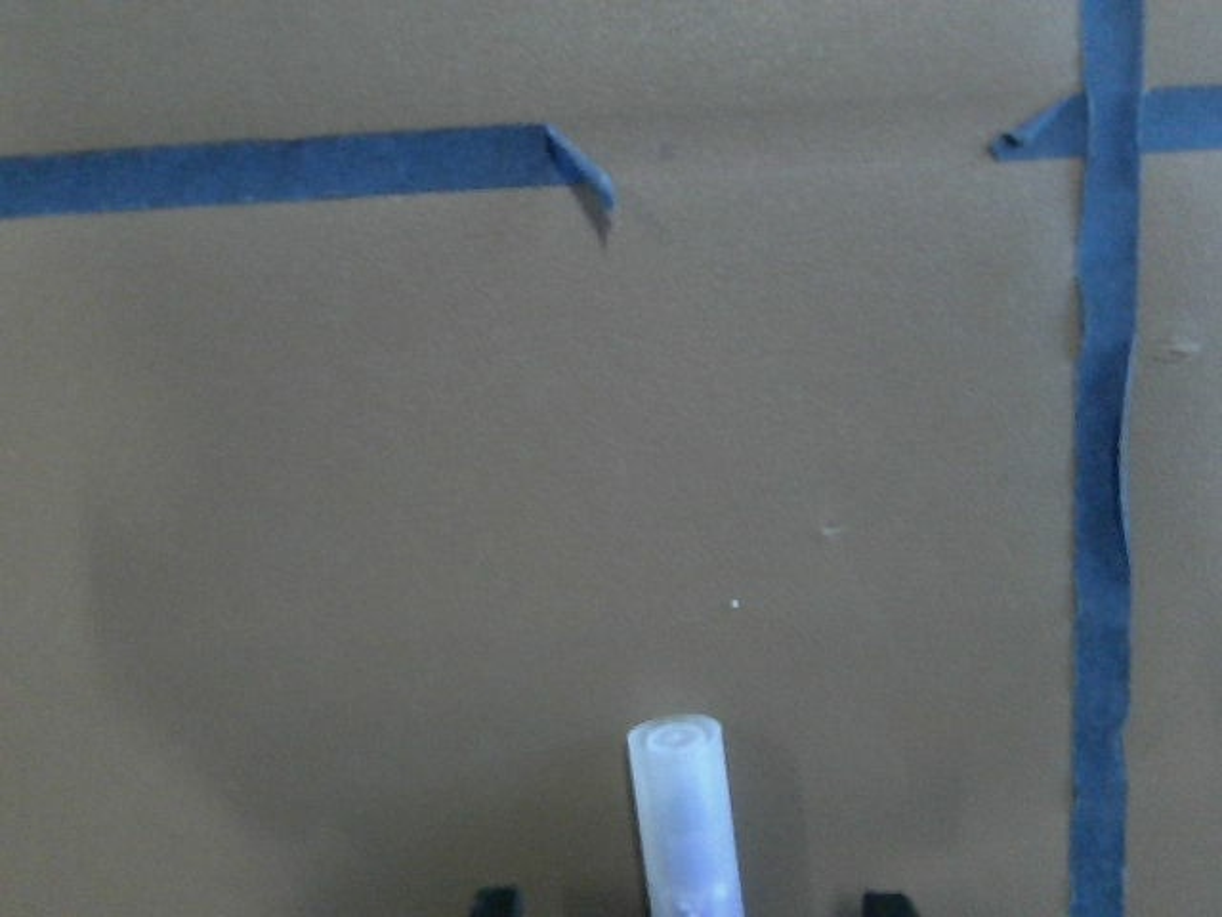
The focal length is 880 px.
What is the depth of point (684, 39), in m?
0.14
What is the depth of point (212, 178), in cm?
14.6
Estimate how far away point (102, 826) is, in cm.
15.8
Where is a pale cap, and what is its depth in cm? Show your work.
Pixel: (682, 812)
Edges: (636, 825), (731, 813)
Apparent size = sqrt((731 - 636)^2 + (825 - 813)^2) = 96 px
True size ≈ 1.6 cm
Depth = focal length * true size / apparent size = 880 * 1.6 / 96 = 14.7 cm
